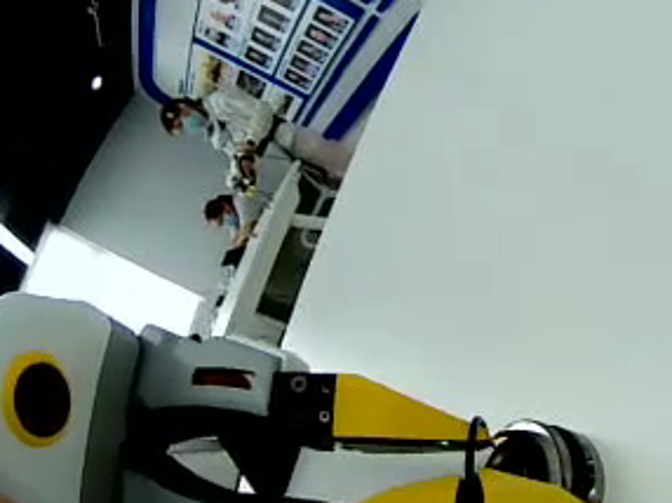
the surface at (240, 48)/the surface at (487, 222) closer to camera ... The surface at (487, 222).
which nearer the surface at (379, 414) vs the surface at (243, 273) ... The surface at (379, 414).
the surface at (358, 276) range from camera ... 44.0cm.
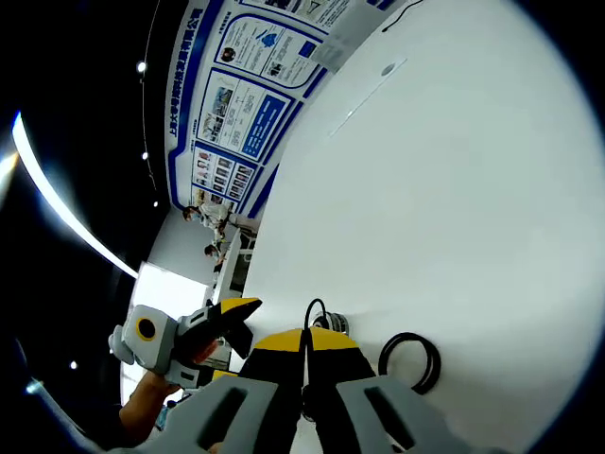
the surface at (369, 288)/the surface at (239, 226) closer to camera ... The surface at (369, 288).
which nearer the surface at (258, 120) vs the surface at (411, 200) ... The surface at (411, 200).
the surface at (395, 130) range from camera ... 20.1cm.
